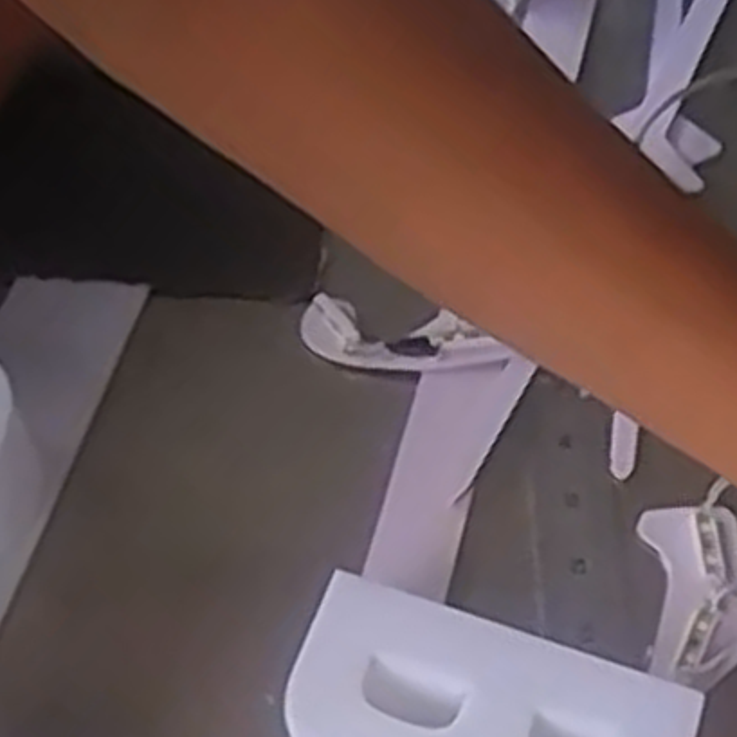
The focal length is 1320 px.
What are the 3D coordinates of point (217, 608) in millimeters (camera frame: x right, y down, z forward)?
(-52, 83, 448)

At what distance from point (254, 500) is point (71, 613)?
76 millimetres

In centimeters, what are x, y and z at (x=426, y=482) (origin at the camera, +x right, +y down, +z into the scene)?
(2.0, 3.9, 44.7)

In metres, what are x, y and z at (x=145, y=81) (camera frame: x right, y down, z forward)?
(-0.055, -0.069, 0.331)

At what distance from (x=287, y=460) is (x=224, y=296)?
71 millimetres

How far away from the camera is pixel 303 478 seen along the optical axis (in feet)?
1.549

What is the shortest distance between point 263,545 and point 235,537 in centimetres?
1.1

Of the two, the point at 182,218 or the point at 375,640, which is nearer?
the point at 375,640

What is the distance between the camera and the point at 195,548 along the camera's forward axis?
0.464m

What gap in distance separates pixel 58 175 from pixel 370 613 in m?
0.231

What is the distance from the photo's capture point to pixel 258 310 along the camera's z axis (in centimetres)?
50.1

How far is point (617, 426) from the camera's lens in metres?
0.460

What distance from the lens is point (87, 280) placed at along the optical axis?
0.505m

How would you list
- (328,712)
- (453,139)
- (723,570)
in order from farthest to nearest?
(723,570)
(328,712)
(453,139)

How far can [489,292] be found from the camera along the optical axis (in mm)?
318

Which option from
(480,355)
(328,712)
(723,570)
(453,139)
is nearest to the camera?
(453,139)

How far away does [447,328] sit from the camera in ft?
1.570

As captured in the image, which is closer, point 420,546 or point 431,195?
point 431,195

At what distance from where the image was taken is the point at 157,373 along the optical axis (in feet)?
1.625

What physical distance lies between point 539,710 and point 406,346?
0.163 meters

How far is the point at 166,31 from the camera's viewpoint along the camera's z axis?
12.24 inches

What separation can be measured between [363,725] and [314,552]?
0.114 meters

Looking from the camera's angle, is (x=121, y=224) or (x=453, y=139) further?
(x=121, y=224)
